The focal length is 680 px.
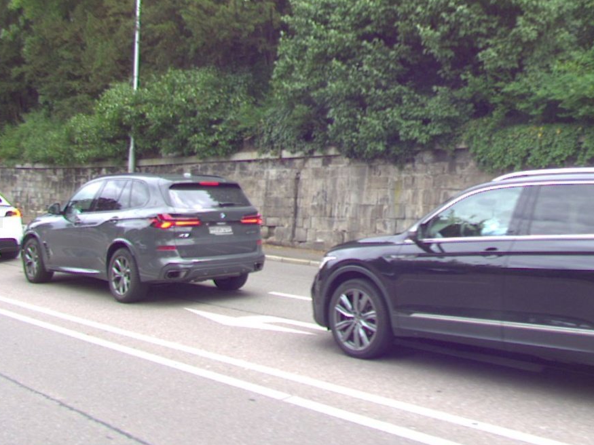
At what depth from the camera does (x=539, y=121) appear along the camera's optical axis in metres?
11.8

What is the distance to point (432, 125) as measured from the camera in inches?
581

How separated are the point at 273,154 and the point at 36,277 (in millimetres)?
7336

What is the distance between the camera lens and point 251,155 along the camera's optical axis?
1825 centimetres

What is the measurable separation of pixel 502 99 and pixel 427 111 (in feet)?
5.26

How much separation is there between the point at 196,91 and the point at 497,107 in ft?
29.4

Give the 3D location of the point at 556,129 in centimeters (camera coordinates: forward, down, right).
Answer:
(1160, -161, 463)

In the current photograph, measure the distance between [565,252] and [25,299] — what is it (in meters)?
8.16

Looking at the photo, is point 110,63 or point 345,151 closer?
point 345,151

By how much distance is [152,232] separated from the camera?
29.9ft

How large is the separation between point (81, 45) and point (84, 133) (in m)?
4.44

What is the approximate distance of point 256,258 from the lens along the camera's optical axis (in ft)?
32.0

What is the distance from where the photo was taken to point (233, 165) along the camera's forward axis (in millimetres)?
19010

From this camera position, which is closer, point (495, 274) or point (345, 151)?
point (495, 274)

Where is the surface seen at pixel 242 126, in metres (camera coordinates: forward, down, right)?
(17.70, -2.43, -1.37)

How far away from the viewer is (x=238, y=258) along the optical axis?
9568mm

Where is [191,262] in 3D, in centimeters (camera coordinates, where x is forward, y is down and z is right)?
(918, 51, -136)

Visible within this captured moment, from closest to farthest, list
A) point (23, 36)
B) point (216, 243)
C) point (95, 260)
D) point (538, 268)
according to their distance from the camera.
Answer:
point (538, 268), point (216, 243), point (95, 260), point (23, 36)

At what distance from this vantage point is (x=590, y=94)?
10600mm

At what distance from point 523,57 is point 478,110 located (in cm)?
210

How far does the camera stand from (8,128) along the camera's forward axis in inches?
1276

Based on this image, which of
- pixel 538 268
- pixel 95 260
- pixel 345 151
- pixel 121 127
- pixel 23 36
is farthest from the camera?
pixel 23 36

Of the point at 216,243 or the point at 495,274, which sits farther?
the point at 216,243
